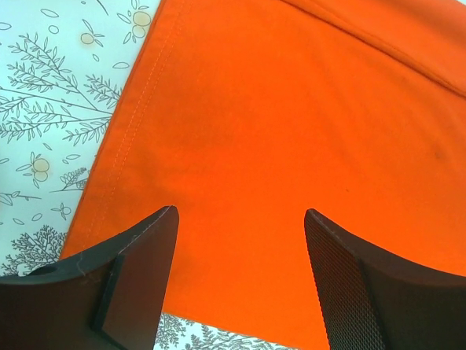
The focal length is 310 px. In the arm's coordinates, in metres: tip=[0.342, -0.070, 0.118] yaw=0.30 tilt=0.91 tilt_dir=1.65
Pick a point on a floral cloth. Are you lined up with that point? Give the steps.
Floral cloth: pixel (68, 42)
Going straight down, the gripper lands at: (207, 200)
Gap right in the image ≈ -0.101 m
Gap up in the image ≈ 0.116 m
Image right, in the arm's axes = (cos(yaw), sin(yaw)) = (cos(0.30), sin(0.30)) = (0.955, 0.296)
Image up, in the arm's axes = (-sin(yaw), cos(yaw)) = (-0.296, 0.955)
Move = gap right × image right + gap up × image up = -0.101 × (0.955, 0.296) + 0.116 × (-0.296, 0.955) = (-0.131, 0.081) m
Target = tip + move = (0.342, -0.070) + (-0.131, 0.081) = (0.211, 0.011) m
Distance to move = √((-0.131)² + 0.081²) = 0.154 m
Lined up (within 0.02 m)? 0.154 ≥ 0.02, so no
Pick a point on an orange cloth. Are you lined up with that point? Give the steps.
Orange cloth: pixel (274, 102)
Going straight down, the gripper lands at: (207, 200)
Gap right in the image ≈ 0.055 m
Gap up in the image ≈ 0.081 m
Image right, in the arm's axes = (cos(yaw), sin(yaw)) = (cos(0.30), sin(0.30)) = (0.955, 0.296)
Image up, in the arm's axes = (-sin(yaw), cos(yaw)) = (-0.296, 0.955)
Move = gap right × image right + gap up × image up = 0.055 × (0.955, 0.296) + 0.081 × (-0.296, 0.955) = (0.029, 0.094) m
Target = tip + move = (0.342, -0.070) + (0.029, 0.094) = (0.371, 0.024) m
Distance to move = √(0.029² + 0.094²) = 0.098 m
Lined up (within 0.02 m)? 0.098 ≥ 0.02, so no
